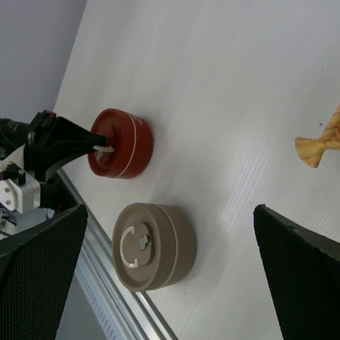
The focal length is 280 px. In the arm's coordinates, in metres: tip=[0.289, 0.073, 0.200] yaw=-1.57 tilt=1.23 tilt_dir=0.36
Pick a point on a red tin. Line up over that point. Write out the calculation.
Red tin: pixel (122, 143)
Where the gripper would land: (300, 219)
Offset right in the picture ≈ -0.244 m
Offset up in the picture ≈ 0.124 m
Picture right, in the arm's axes = (cos(yaw), sin(yaw)) = (cos(-1.57), sin(-1.57)) = (0.001, -1.000)
Picture up, in the arm's axes = (-sin(yaw), cos(yaw)) = (1.000, 0.001)
Move = offset right × picture right + offset up × picture up = -0.244 × (0.001, -1.000) + 0.124 × (1.000, 0.001) = (0.124, 0.244) m
Target = tip + move = (0.289, 0.073) + (0.124, 0.244) = (0.413, 0.317) m
Length of the move = √(0.124² + 0.244²) = 0.274 m
Lined up before the move (within 0.02 m)? 0.274 ≥ 0.02, so no
